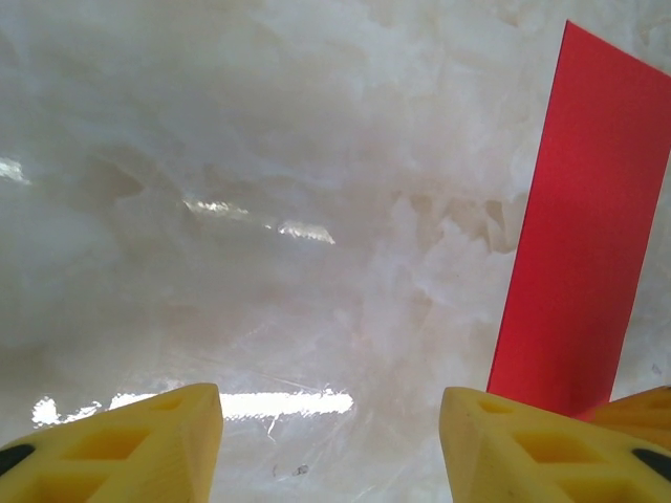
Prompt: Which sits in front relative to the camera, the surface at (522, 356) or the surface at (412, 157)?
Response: surface at (412, 157)

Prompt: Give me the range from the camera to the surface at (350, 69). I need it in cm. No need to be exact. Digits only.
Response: 13

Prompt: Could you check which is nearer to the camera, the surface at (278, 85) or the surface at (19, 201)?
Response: surface at (19, 201)

